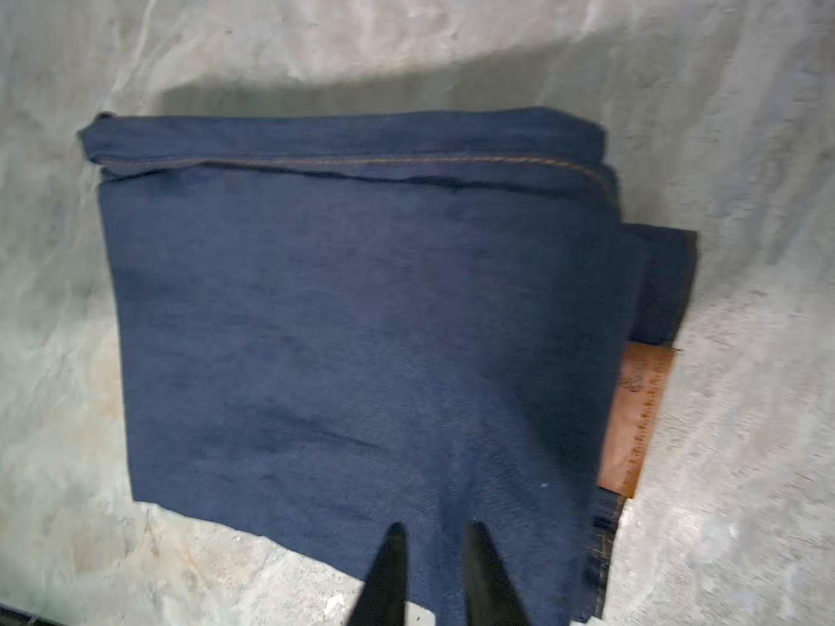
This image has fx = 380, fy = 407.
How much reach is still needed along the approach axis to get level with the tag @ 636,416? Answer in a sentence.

The forward distance from the fingertips along the approach axis to the tag @ 636,416 is 6.9 centimetres.

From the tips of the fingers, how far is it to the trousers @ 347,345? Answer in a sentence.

The straight-line distance between the gripper tips and the trousers @ 347,345 is 10.5 centimetres.

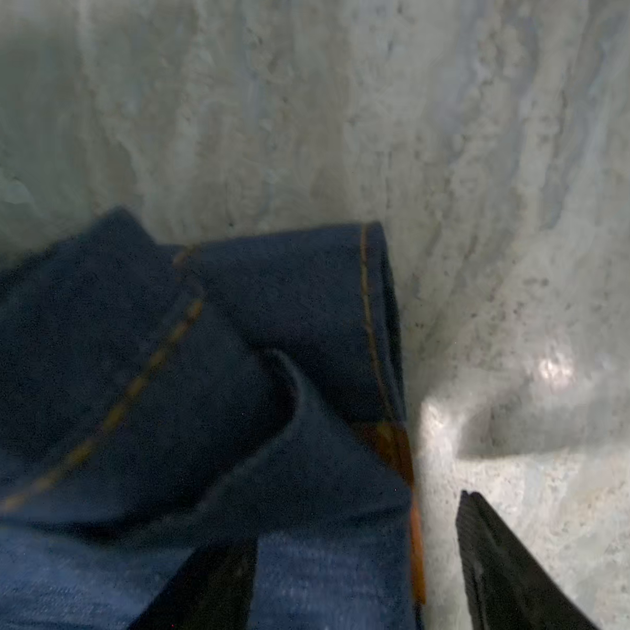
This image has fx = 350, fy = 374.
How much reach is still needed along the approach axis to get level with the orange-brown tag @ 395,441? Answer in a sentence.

The forward distance from the fingertips along the approach axis to the orange-brown tag @ 395,441 is 0.9 centimetres.

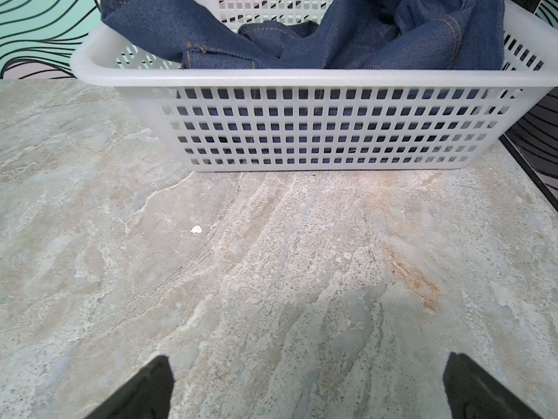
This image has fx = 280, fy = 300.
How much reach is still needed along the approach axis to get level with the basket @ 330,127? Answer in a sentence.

The forward distance from the fingertips along the approach axis to the basket @ 330,127 is 15.5 centimetres.

